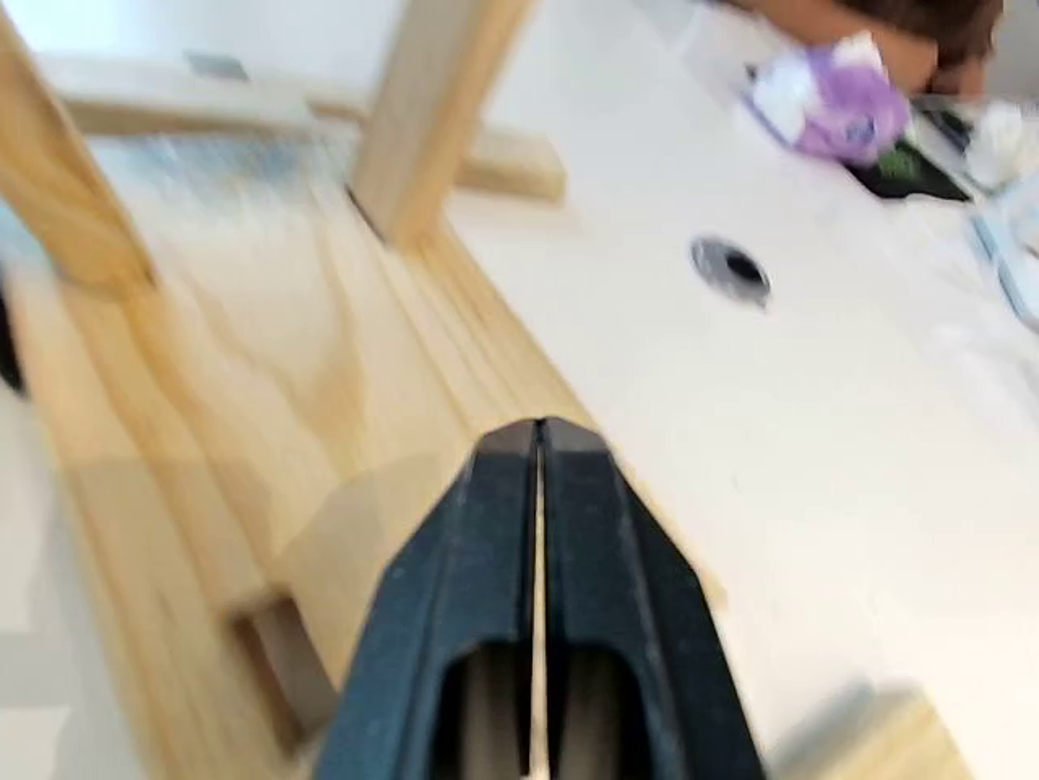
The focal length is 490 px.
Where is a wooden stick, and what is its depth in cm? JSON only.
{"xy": [452, 41], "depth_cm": 15.9}
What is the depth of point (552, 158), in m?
0.248
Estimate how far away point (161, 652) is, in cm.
10.5
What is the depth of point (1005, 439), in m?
0.318
